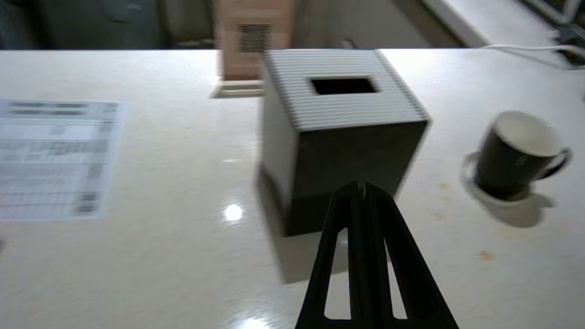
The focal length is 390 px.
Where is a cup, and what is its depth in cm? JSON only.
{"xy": [523, 145], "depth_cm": 48.9}
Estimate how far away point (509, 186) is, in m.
0.528
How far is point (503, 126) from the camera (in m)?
0.503
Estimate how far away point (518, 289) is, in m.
0.461
